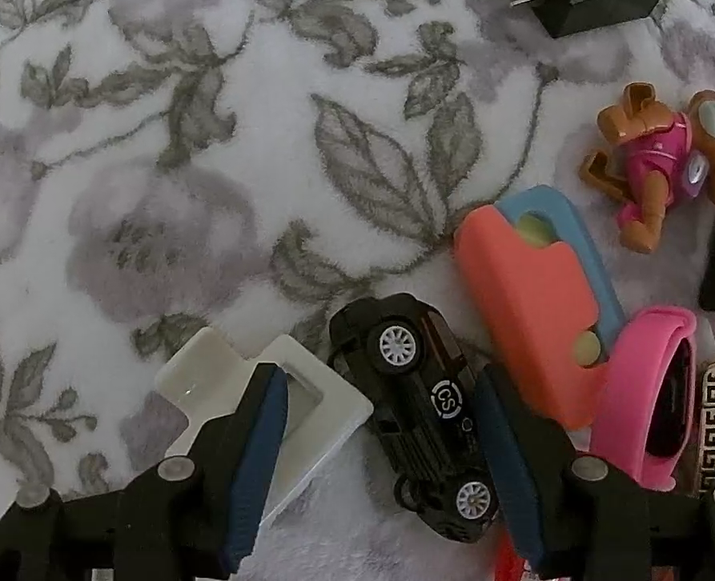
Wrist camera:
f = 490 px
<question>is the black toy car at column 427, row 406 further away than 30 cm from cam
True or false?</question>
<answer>false</answer>
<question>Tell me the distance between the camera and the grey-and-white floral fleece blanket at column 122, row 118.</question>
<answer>16.0 cm</answer>
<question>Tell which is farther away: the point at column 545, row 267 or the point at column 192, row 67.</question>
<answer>the point at column 192, row 67</answer>
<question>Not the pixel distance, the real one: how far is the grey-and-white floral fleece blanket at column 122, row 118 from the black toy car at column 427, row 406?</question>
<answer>14.5 cm</answer>
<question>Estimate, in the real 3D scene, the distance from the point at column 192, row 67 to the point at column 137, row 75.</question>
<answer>2.4 cm</answer>
